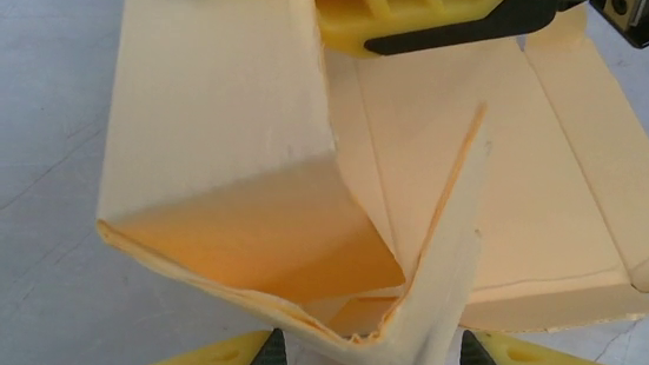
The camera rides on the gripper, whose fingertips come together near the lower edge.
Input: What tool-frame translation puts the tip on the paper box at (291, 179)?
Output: left by 12 millimetres; up by 43 millimetres; back by 7 millimetres
